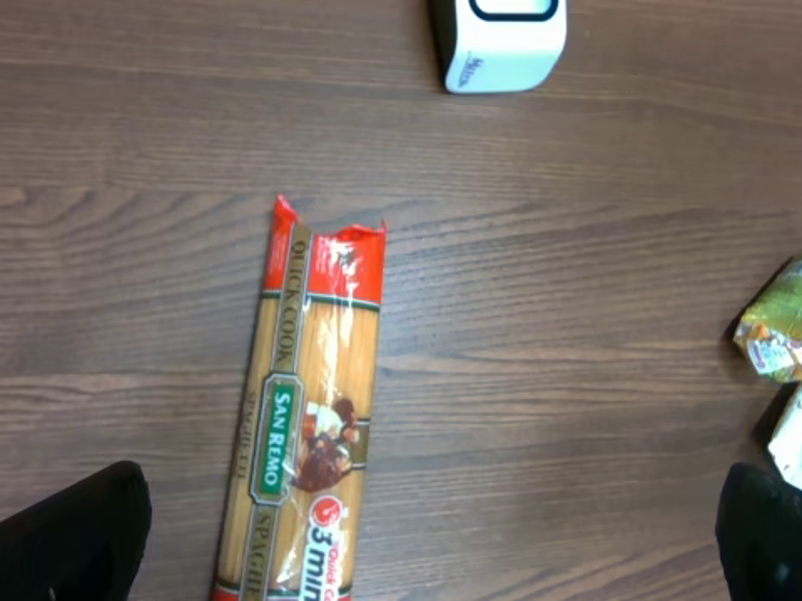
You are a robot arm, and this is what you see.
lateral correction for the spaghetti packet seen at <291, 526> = left
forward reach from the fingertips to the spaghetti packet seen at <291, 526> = 6.4 in
